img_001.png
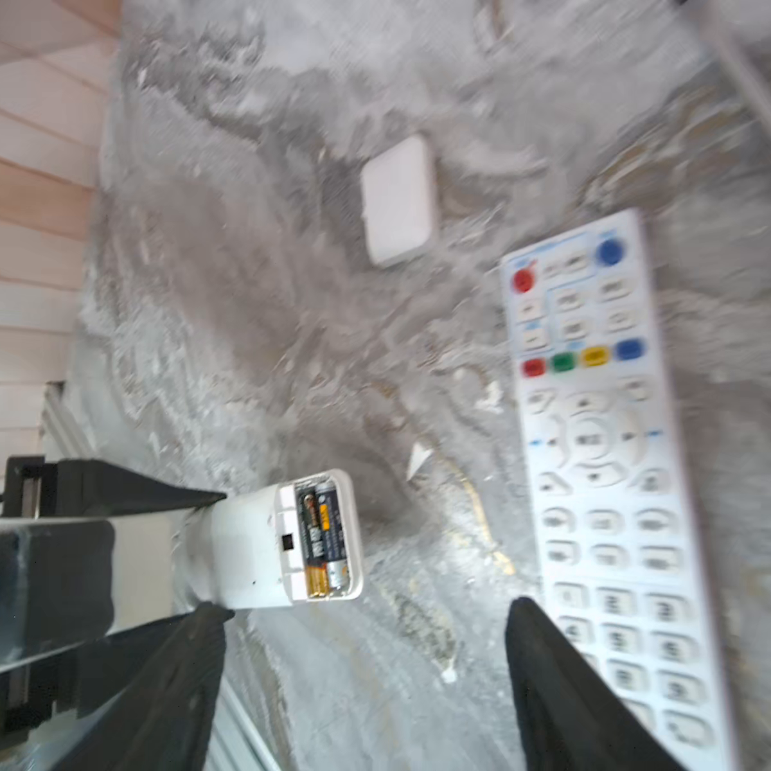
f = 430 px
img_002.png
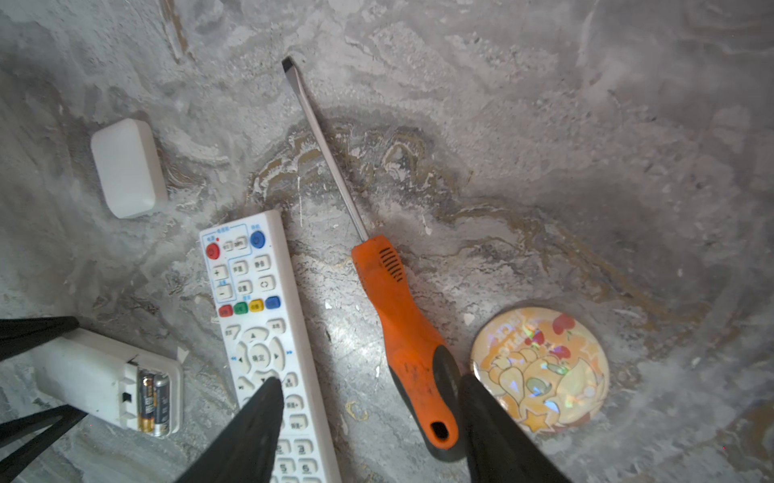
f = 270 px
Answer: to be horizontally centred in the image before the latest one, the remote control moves left.
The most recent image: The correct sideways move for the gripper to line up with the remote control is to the left.
